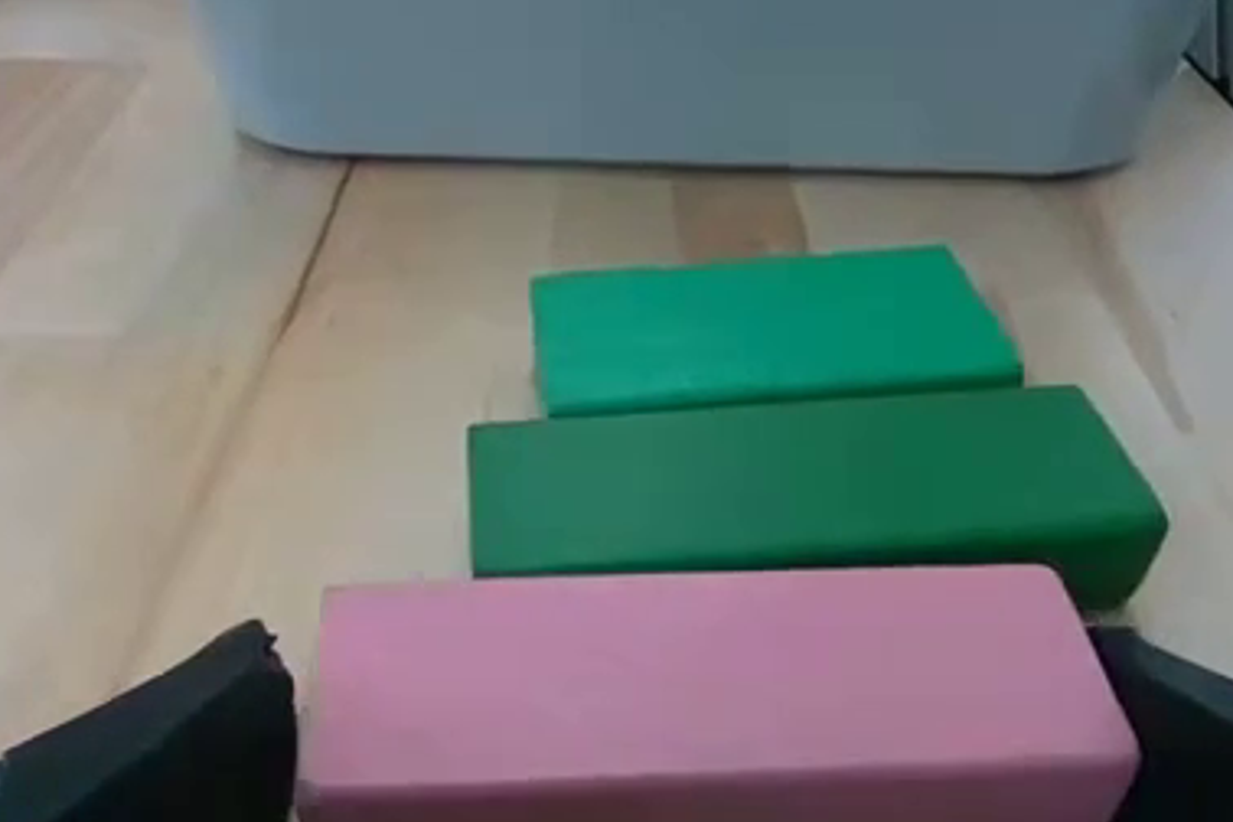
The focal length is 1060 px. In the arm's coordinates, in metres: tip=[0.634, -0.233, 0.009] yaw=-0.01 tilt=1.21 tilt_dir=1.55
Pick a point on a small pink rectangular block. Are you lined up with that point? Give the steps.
Small pink rectangular block: pixel (712, 715)
Going straight down, the gripper lands at: (687, 673)
Offset right in the image ~ 0.000 m
Offset up in the image ~ -0.012 m
Image right, in the arm's axes = (cos(yaw), sin(yaw)) = (cos(-0.01), sin(-0.01)) = (1.000, -0.010)
Image up, in the arm's axes = (-sin(yaw), cos(yaw)) = (0.010, 1.000)
Move = offset right * image right + offset up * image up = 0.000 * (1.000, -0.010) + (-0.012) * (0.010, 1.000) = (0.000, -0.012) m
New position = tip + move = (0.634, -0.233) + (0.000, -0.012) = (0.634, -0.245) m
Distance to move = sqrt(0.000**2 + (-0.012)**2) = 0.012 m
Lined up (within 0.02 m)? 0.012 < 0.02, so yes
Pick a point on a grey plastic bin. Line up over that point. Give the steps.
Grey plastic bin: pixel (680, 40)
Going straight down, the gripper lands at: (687, 673)
Offset right in the image ~ 0.004 m
Offset up in the image ~ 0.112 m
Image right, in the arm's axes = (cos(yaw), sin(yaw)) = (cos(-0.01), sin(-0.01)) = (1.000, -0.010)
Image up, in the arm's axes = (-sin(yaw), cos(yaw)) = (0.010, 1.000)
Move = offset right * image right + offset up * image up = 0.004 * (1.000, -0.010) + 0.112 * (0.010, 1.000) = (0.005, 0.112) m
New position = tip + move = (0.634, -0.233) + (0.005, 0.112) = (0.639, -0.121) m
Distance to move = sqrt(0.005**2 + 0.112**2) = 0.112 m
Lined up before moving (within 0.02 m)? 0.112 >= 0.02, so no
